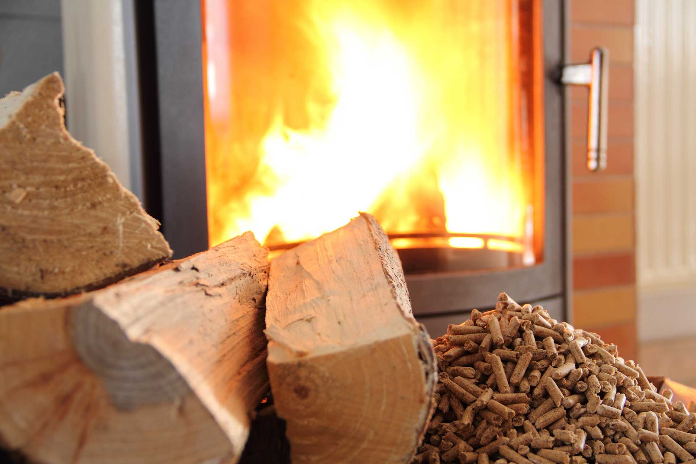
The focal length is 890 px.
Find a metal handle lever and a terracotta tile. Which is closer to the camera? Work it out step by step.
Metal handle lever: pixel (596, 103), depth ≈ 98.2 cm
Terracotta tile: pixel (613, 158), depth ≈ 114.2 cm
Comparison: 98.2 < 114.2
Closer: metal handle lever
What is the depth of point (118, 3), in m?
0.855
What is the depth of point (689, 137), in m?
1.364
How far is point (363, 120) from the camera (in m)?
0.945
